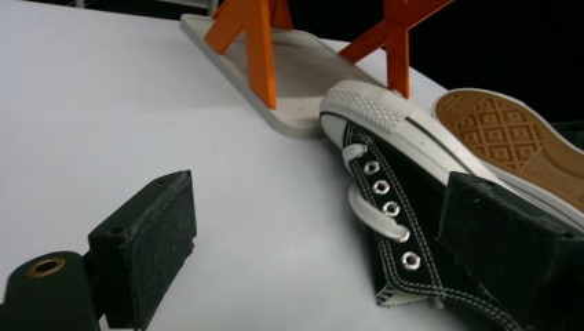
the spot at pixel (350, 236) depth from viewpoint (cm) = 19.9
farther target (the spot at pixel (503, 295), the spot at pixel (22, 219)) = spot at pixel (22, 219)
greater camera distance (the spot at pixel (340, 196), the spot at pixel (185, 76)) = spot at pixel (185, 76)
